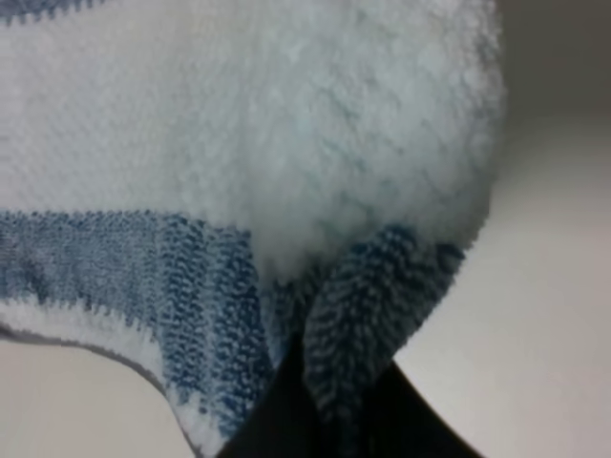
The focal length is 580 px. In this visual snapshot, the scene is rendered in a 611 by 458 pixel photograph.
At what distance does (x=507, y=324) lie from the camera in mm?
224

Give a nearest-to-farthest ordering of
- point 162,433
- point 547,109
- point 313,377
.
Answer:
point 313,377 < point 547,109 < point 162,433

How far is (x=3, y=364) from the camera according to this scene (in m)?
0.310

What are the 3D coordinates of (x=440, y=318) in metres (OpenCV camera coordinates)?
(0.052, 0.034, 0.231)

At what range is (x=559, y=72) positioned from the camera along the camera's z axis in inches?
8.08

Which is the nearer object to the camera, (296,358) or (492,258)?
(296,358)

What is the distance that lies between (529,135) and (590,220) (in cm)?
3.8

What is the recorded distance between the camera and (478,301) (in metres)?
0.226

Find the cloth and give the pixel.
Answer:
[286,143]

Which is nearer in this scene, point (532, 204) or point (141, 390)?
point (532, 204)

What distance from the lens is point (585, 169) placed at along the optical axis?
20.9cm

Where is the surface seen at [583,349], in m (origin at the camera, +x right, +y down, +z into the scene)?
(0.102, 0.044, 0.218)

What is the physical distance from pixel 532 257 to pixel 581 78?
0.066m

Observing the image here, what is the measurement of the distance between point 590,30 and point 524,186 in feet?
0.188

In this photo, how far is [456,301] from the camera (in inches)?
8.98

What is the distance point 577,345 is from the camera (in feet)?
0.718

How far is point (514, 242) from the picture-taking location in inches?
8.61
